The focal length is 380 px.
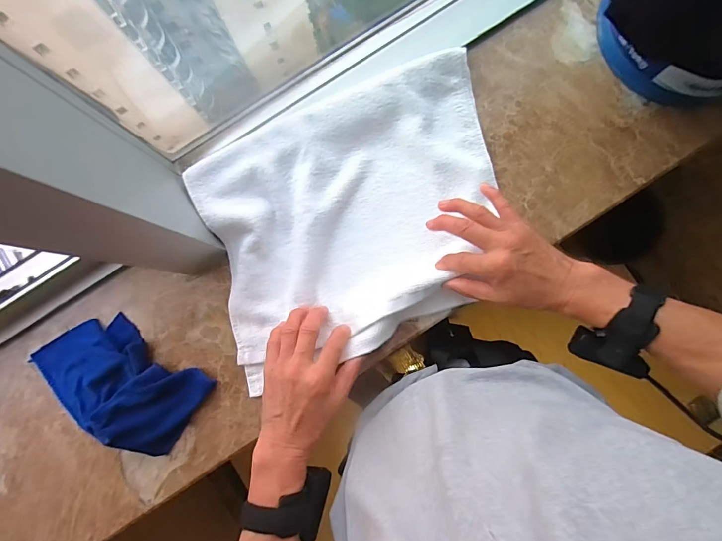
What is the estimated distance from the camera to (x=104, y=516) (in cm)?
46.1

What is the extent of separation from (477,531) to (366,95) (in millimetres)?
453

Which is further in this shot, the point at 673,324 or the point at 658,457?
the point at 673,324

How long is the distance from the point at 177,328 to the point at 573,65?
616 millimetres

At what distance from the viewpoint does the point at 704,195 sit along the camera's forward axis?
96.0cm

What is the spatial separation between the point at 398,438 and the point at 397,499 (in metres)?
0.07

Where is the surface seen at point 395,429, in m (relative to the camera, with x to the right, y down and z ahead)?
(0.034, 0.160, 0.381)

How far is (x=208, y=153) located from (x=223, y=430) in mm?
357

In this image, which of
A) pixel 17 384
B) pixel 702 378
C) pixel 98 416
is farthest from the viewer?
pixel 17 384

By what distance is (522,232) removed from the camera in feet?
1.31

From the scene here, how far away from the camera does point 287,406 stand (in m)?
0.39

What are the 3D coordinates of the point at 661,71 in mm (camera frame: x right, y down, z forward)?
(346, -230, 437)

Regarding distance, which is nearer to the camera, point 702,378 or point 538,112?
point 702,378

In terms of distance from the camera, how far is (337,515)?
0.39m

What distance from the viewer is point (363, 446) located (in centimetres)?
40.0

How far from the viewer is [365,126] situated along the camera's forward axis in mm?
486

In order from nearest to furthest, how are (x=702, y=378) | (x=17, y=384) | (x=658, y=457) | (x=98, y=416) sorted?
(x=658, y=457) < (x=702, y=378) < (x=98, y=416) < (x=17, y=384)

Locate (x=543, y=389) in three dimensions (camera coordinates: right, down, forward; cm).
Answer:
(18.0, 11.7, 37.3)

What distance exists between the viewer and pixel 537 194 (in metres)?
0.49

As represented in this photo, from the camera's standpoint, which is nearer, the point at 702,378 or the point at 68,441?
the point at 702,378

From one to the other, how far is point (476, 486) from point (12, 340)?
23.08 inches

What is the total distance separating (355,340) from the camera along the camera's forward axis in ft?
1.45

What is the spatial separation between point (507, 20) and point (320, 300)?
0.45 meters
